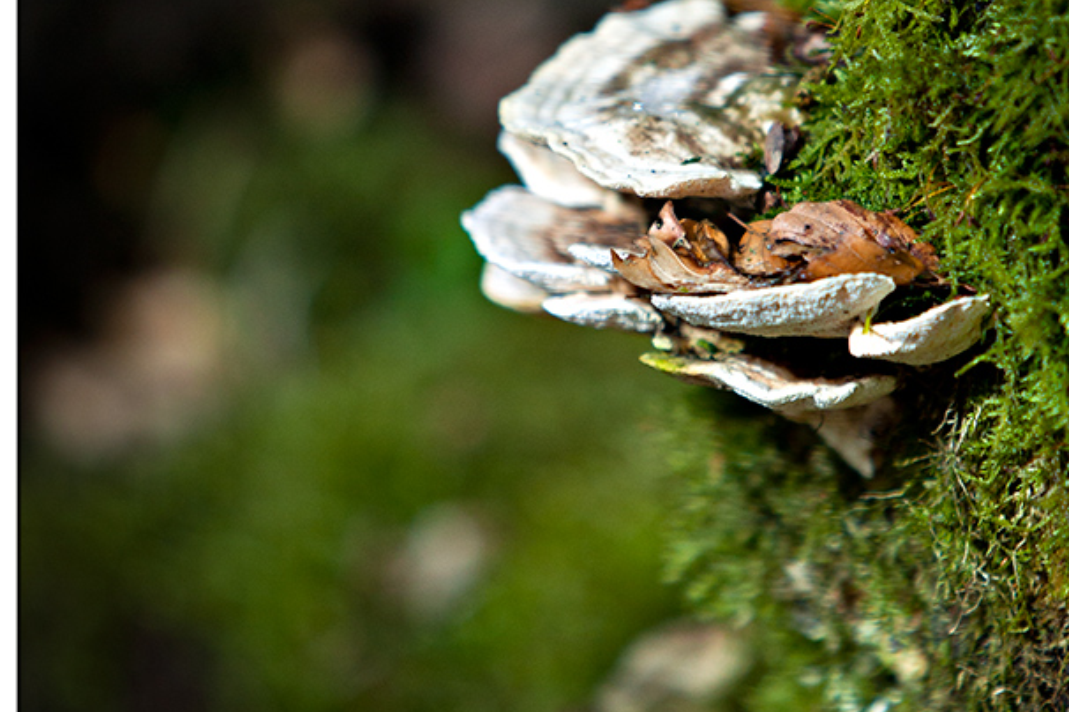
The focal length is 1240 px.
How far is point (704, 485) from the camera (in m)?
0.396
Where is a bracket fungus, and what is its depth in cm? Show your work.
Pixel: (697, 224)
Endpoints: (538, 69), (897, 386)
Size in pixels = √((897 - 538)² + (386 - 69)²) = 479 px
Actual size ≈ 12.5 cm
Depth = focal length × actual size / size in pixels = 1240 × 12.5 / 479 = 32.4 cm
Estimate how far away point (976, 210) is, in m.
0.317
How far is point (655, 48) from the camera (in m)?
0.349
